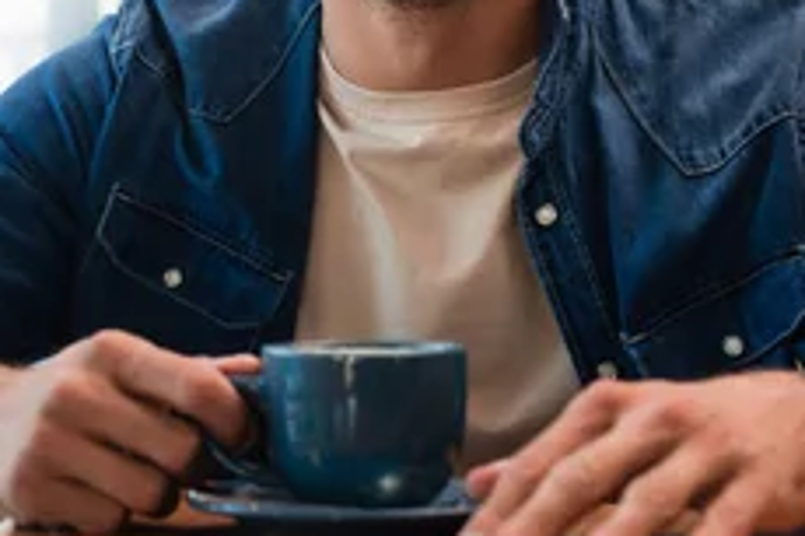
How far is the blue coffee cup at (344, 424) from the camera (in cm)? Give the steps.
Opposite edges: (219, 453), (462, 452)
Actual size: about 10.3 cm
Size in pixels = sqrt((462 - 219)^2 + (453 - 452)^2) = 243 px
Focal length: about 2860 px
Depth = focal length * actual size / size in pixels = 2860 * 10.3 / 243 = 121.2 cm
